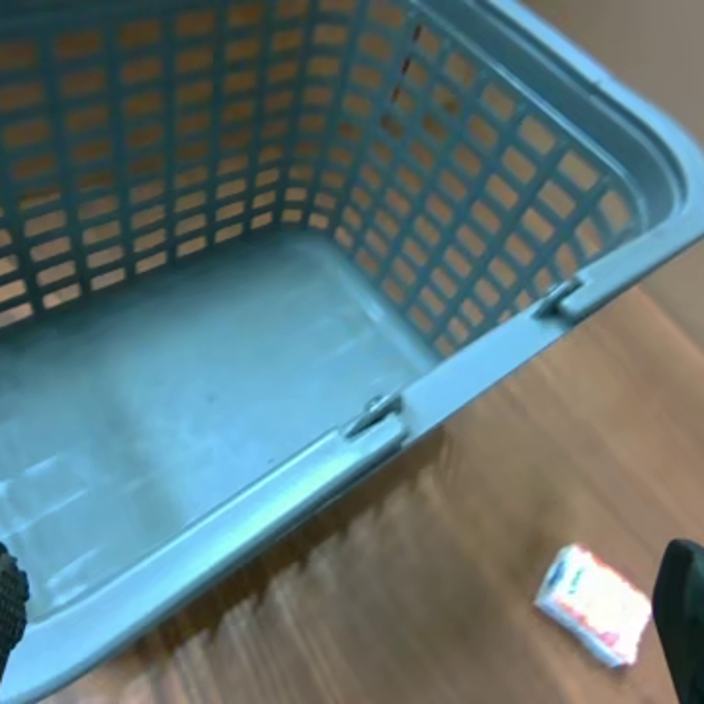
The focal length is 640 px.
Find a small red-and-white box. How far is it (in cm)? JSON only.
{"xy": [593, 599], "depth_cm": 44.8}
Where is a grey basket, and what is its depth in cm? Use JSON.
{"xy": [145, 245], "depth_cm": 48.1}
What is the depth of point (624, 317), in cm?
67.6
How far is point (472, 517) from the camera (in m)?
0.50
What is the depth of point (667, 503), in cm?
55.2
